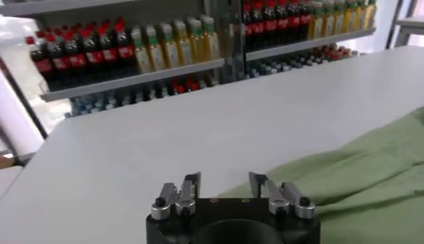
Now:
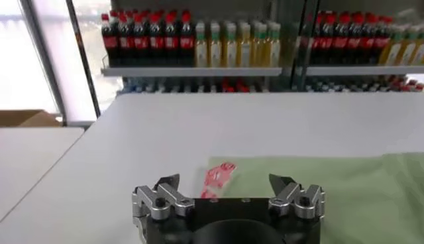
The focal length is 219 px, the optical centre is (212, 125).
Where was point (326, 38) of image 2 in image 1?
[257, 23]
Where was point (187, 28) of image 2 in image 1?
[123, 37]
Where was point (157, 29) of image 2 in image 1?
[91, 43]
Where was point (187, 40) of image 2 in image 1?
[125, 49]
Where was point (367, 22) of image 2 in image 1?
[290, 2]
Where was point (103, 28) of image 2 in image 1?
[31, 53]
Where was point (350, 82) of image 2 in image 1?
[289, 58]
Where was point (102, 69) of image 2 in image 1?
[42, 96]
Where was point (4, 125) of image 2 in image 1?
out of view
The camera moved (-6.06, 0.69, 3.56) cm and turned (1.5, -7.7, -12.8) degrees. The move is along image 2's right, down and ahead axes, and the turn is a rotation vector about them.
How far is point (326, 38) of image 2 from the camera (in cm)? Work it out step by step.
In image 1: (257, 23)
Lens distortion: small
With the camera's turn undone = (257, 23) rotated by (-1.5, 7.7, 12.8) degrees = (310, 42)
Shift in x = 310 - 326 = -16 px
Pixels from centre = 310 - 212 = 98 px
Depth = (focal length * move right - pixels from centre * move ahead) / shift = (219 * (-6.06) - 98 * 3.56) / (-16) = (-1327.14 - 348.88) / (-16) = -1676.02 / (-16) = 104.8 cm
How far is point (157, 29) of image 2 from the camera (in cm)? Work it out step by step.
In image 1: (91, 43)
Lens distortion: small
With the camera's turn undone = (91, 43) rotated by (-1.5, 7.7, 12.8) degrees = (146, 34)
Shift in x = 146 - 157 = -11 px
Pixels from centre = 146 - 212 = -66 px
Depth = (focal length * move right - pixels from centre * move ahead) / shift = (219 * (-6.06) - (-66) * 3.56) / (-11) = (-1327.14 - (-234.96)) / (-11) = -1092.18 / (-11) = 99.3 cm
